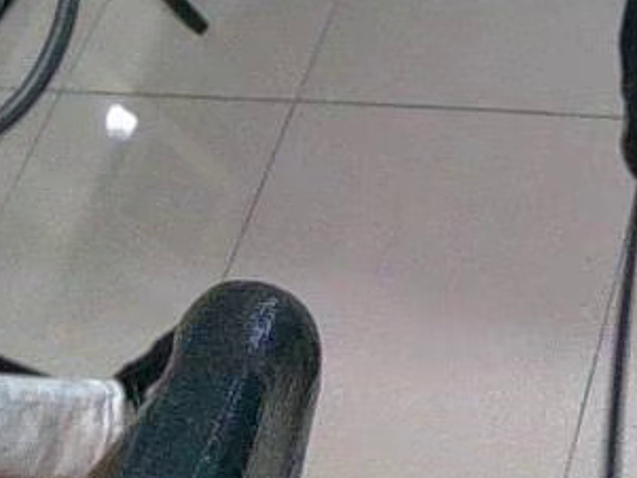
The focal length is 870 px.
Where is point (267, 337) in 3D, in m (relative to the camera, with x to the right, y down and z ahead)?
(-0.005, 0.010, 0.085)

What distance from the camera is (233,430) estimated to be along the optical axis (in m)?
0.072

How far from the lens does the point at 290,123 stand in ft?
4.262

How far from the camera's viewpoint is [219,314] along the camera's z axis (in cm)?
8.9

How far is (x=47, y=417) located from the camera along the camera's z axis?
0.730m

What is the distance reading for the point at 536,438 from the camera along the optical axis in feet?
3.024

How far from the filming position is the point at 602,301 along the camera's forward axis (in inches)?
37.27

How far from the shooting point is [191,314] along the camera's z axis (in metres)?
0.096

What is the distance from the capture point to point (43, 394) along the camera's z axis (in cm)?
73.5

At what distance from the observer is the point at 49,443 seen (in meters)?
0.733
